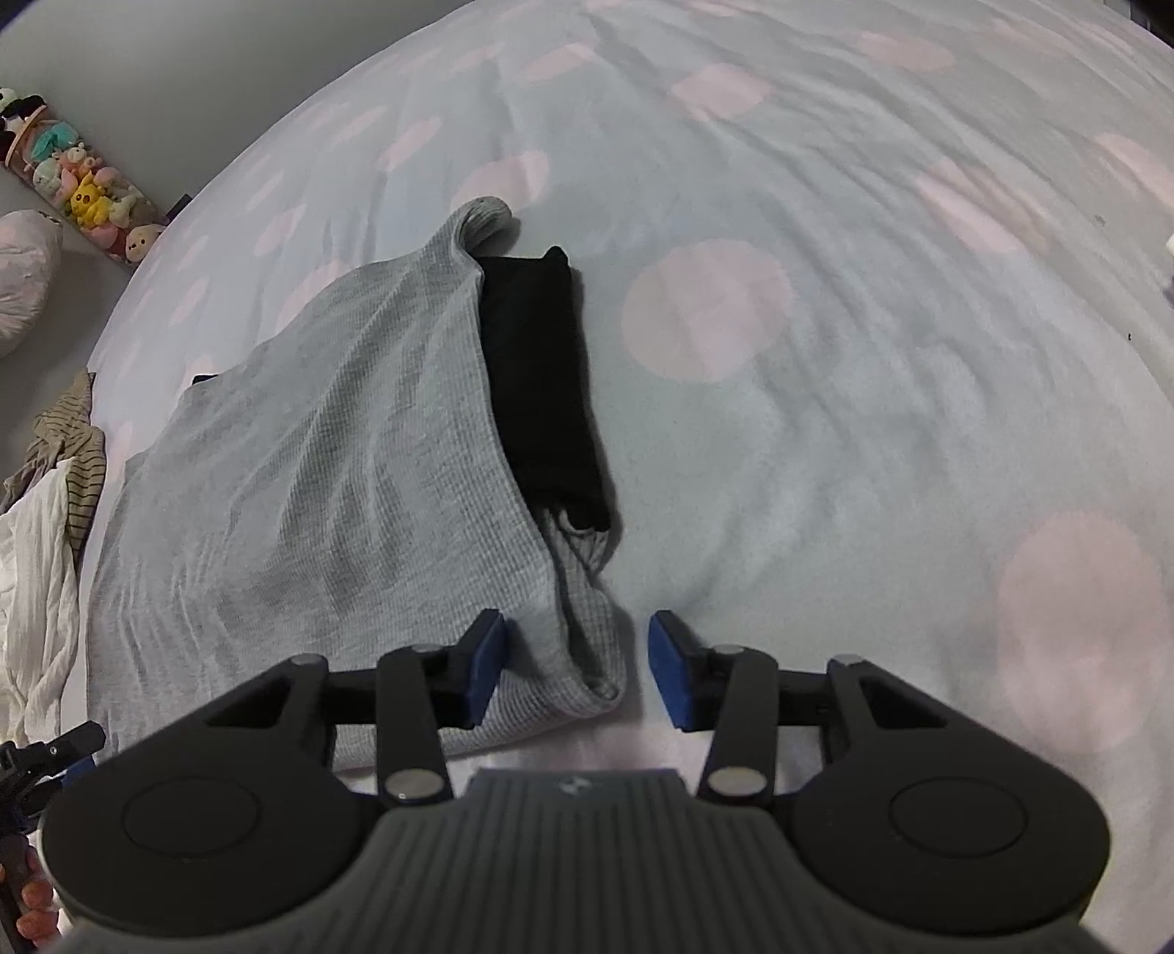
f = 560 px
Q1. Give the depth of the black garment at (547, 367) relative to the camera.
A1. 191 millimetres.

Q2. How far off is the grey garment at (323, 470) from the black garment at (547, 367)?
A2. 102 millimetres.

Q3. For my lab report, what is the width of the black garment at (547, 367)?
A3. 33 millimetres.

